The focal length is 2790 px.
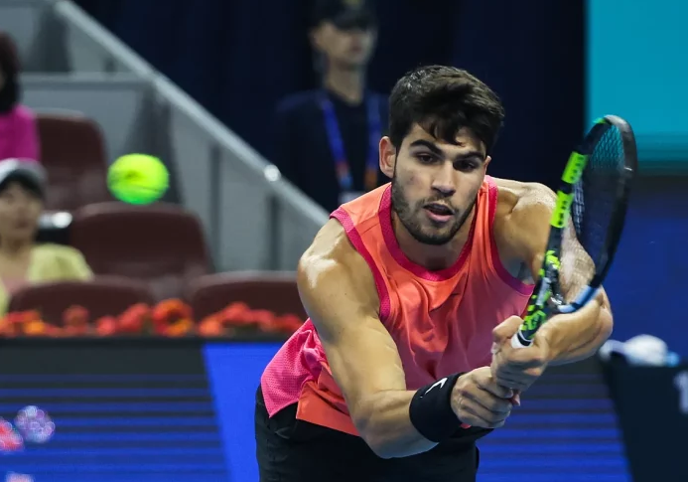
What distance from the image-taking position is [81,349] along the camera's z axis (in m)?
10.5

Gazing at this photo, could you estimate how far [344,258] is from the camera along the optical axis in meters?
7.19

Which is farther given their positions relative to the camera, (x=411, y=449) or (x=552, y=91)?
(x=552, y=91)

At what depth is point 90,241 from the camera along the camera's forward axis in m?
14.3

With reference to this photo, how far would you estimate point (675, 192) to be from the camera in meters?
18.2

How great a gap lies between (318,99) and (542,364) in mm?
8559

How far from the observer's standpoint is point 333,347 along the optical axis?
6937 mm

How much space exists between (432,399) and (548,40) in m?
12.6

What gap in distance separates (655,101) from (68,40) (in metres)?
3.99

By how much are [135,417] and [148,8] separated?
948 centimetres

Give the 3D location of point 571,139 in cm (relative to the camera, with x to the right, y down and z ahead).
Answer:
(155, -69, 1902)

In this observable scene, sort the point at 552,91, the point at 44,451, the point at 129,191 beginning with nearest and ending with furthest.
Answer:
the point at 44,451, the point at 129,191, the point at 552,91

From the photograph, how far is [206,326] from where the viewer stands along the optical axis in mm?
11453

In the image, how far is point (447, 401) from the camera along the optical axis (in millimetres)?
6145

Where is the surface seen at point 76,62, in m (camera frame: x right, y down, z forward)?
(-1.79, -1.20, 18.70)

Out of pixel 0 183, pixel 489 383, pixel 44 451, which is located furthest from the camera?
pixel 0 183

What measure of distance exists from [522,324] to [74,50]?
12987mm

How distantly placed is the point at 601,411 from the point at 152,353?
171 centimetres

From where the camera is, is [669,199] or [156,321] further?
[669,199]

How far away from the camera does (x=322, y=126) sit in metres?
14.2

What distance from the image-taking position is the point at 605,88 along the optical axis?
17.4 metres

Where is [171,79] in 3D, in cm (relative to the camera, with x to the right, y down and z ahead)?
(-122, -114, 1975)

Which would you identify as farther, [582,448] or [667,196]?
[667,196]
